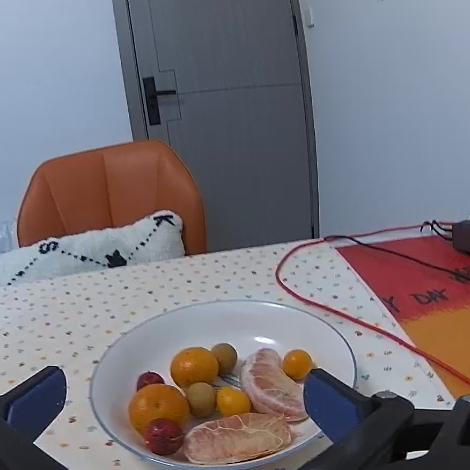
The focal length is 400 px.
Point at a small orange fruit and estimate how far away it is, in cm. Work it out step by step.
Position in the image: (155, 402)
Endpoints: (128, 411), (188, 403)
Apparent size = sqrt((188 - 128)^2 + (411 - 403)^2) = 61 px
Real size ≈ 4.4 cm
Depth = focal length * real size / apparent size = 400 * 4.4 / 61 = 28.9 cm
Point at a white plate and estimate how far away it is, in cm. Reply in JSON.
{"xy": [250, 324], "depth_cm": 38.4}
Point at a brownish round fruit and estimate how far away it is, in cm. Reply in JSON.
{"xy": [226, 356], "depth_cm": 34.1}
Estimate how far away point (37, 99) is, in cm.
175.2
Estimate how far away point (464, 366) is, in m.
0.301
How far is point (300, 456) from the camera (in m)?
0.256
